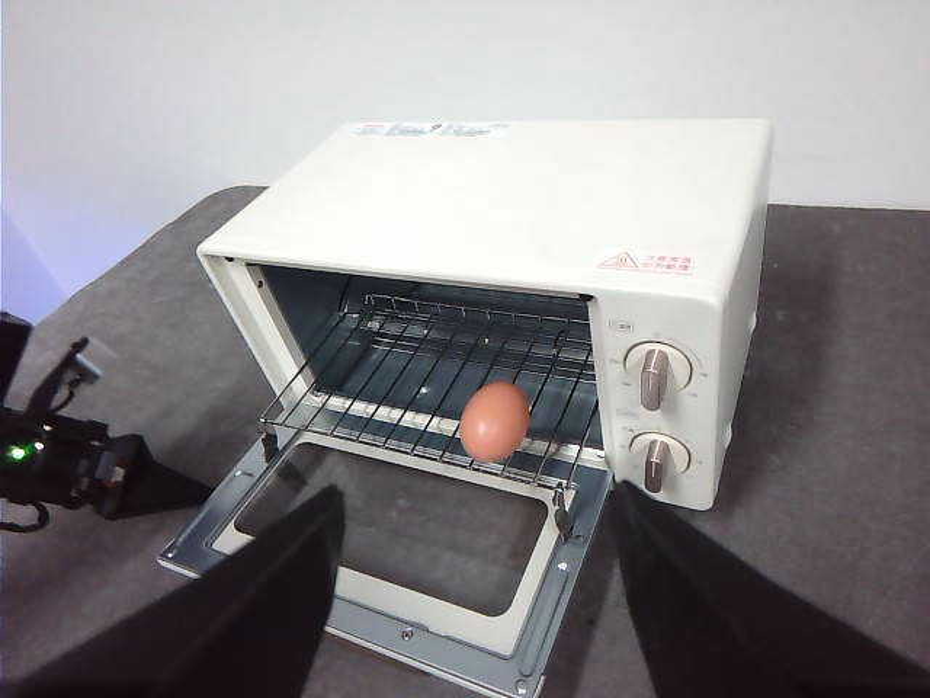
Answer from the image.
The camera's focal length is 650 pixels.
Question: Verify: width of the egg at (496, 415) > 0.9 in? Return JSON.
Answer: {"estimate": true}

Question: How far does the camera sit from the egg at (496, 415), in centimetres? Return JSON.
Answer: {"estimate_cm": 42.6}

